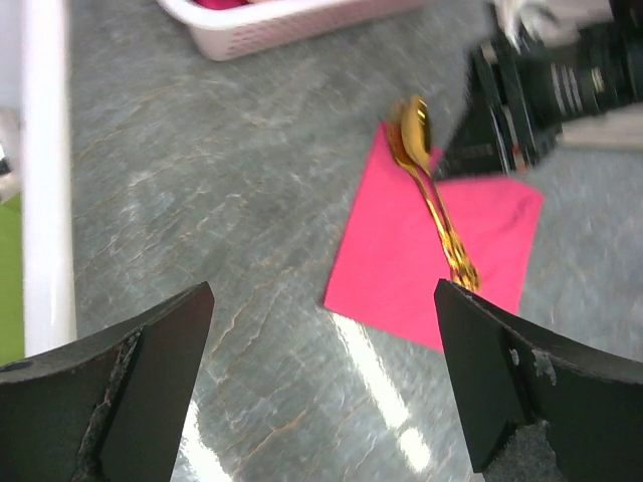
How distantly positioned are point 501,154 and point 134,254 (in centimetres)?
30.2

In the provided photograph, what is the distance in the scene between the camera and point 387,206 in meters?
0.390

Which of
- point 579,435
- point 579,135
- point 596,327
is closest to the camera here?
point 579,435

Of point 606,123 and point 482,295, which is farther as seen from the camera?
point 606,123

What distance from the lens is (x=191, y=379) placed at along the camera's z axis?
128mm

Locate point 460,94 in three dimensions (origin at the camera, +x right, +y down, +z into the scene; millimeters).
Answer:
(151, -167, 442)

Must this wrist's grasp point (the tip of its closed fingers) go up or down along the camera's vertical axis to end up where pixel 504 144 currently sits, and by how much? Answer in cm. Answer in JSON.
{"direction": "up", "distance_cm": 9.2}

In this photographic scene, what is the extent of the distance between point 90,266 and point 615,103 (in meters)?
0.391

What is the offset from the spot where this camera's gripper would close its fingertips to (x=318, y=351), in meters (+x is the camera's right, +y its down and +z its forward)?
(-0.006, 0.078, 0.198)

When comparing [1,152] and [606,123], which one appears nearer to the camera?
[1,152]

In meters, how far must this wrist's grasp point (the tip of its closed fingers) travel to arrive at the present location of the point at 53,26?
0.213

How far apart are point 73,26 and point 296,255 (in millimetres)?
281

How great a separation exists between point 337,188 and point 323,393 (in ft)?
0.616

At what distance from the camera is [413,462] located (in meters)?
0.351

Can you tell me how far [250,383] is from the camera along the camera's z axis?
32.7 centimetres

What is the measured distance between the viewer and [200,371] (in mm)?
319

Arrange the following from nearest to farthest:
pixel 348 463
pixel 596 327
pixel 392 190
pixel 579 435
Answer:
1. pixel 579 435
2. pixel 348 463
3. pixel 392 190
4. pixel 596 327

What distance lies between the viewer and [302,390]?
0.337 metres

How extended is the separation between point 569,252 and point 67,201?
0.476 metres

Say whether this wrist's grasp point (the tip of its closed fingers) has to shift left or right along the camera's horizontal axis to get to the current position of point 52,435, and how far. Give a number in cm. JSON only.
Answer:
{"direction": "left", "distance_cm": 4.4}

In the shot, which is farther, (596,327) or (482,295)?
(596,327)

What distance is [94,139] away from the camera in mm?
329

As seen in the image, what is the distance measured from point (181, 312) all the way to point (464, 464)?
353 millimetres

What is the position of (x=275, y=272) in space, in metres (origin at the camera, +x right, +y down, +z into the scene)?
(-0.045, 0.027, 0.350)

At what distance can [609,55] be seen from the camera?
0.236m

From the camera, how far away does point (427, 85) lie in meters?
0.432

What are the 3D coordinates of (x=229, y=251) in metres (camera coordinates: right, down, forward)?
(-0.085, 0.008, 0.342)
